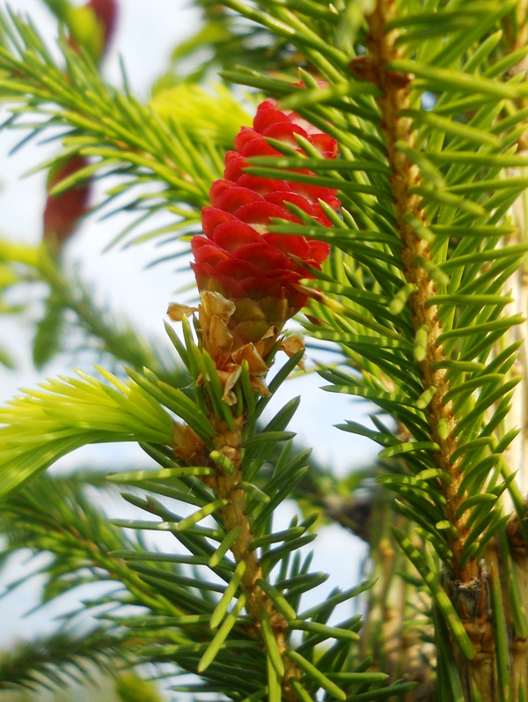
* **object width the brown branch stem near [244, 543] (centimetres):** 0.4
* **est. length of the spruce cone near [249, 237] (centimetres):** 3.9
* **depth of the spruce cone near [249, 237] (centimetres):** 15.1
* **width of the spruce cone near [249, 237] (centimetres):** 2.0
